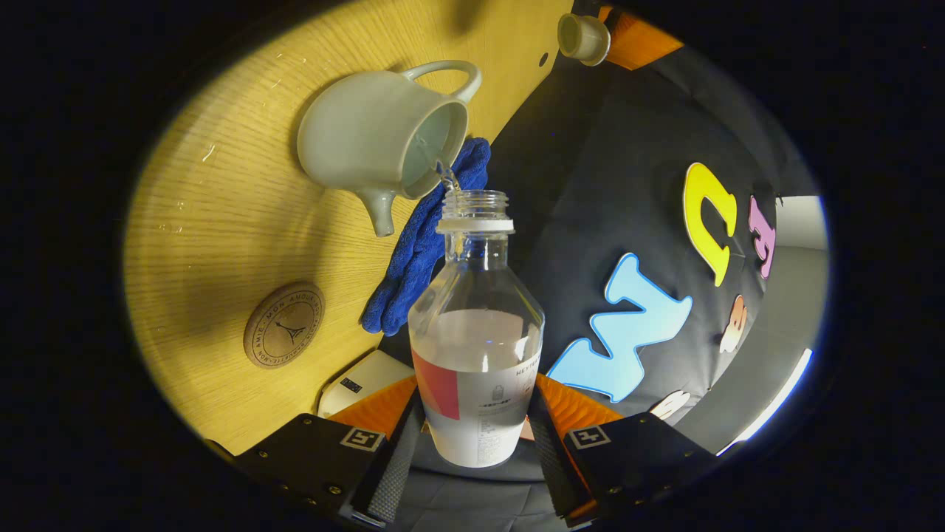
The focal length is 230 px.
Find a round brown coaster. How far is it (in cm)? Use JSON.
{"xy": [283, 324], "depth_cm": 14.3}
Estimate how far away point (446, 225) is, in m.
0.088
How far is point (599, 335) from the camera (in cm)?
41.0
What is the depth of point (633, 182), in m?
0.372
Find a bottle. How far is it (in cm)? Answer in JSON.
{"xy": [474, 316], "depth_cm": 8.2}
